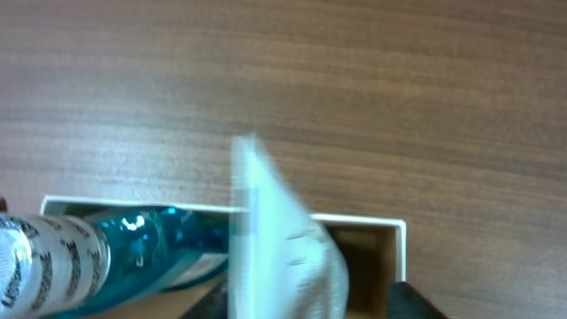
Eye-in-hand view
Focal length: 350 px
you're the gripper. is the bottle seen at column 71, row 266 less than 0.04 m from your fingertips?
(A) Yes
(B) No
B

